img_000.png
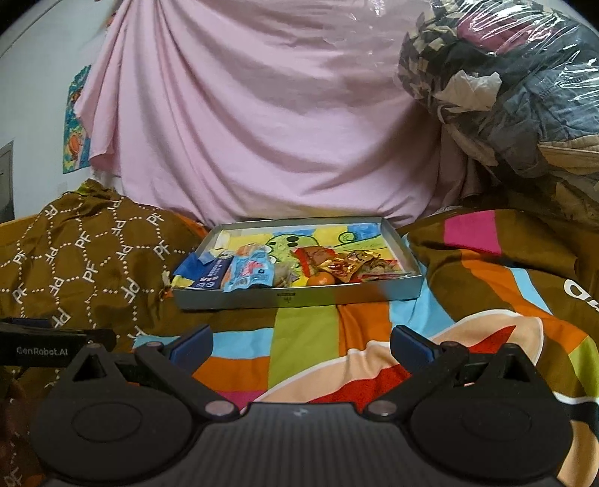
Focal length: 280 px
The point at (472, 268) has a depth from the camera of 33 cm.
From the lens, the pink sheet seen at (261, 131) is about 54 cm away.
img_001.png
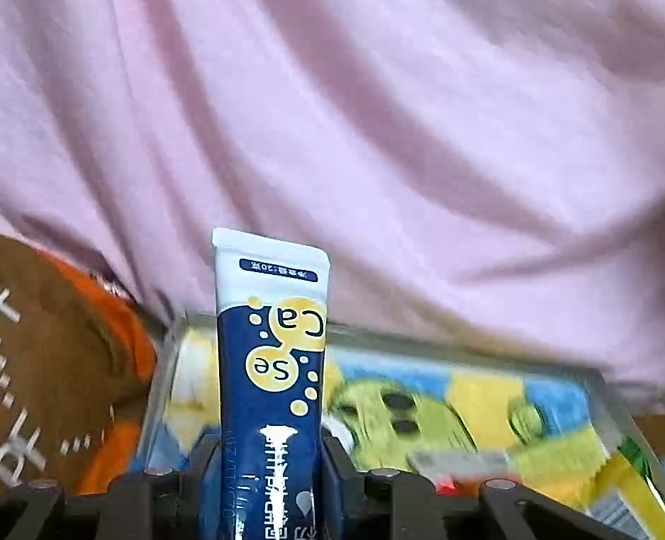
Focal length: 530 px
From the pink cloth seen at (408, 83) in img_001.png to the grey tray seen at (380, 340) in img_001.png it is 18 cm.
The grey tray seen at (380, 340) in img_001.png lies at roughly 38 cm from the camera.
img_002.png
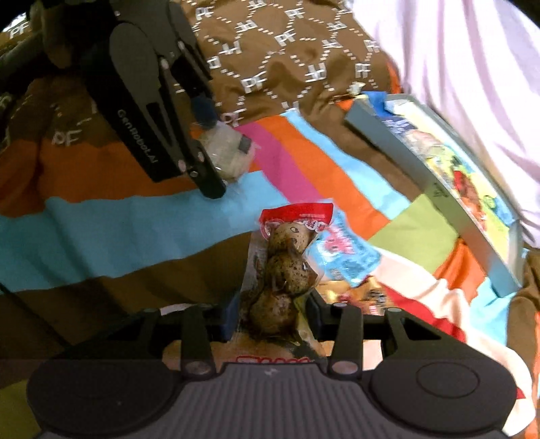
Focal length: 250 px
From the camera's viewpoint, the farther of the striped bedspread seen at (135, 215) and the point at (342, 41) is the point at (342, 41).
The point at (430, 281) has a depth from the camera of 23 cm.
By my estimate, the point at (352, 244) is 23 cm from the camera.
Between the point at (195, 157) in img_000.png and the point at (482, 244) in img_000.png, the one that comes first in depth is the point at (482, 244) in img_000.png.
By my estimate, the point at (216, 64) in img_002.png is 27 cm from the camera.
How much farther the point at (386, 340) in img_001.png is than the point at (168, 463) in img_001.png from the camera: 12 cm.
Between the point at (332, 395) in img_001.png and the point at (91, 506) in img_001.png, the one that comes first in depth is the point at (91, 506) in img_001.png.
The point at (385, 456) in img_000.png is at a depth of 4 cm.
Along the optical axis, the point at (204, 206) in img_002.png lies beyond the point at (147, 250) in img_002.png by 5 cm.
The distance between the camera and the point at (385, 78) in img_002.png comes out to 36 cm.
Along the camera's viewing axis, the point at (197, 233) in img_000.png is 55 cm out.
